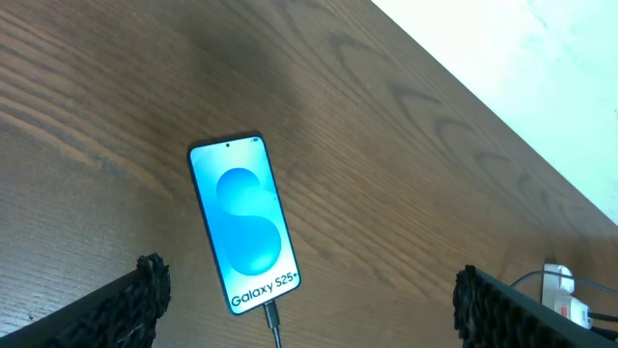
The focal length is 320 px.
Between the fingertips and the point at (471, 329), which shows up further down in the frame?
the point at (471, 329)
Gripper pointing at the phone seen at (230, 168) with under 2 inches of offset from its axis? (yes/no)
no
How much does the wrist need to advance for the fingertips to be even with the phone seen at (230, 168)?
194 millimeters
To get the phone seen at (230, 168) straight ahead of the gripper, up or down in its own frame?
down
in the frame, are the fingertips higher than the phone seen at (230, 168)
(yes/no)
no
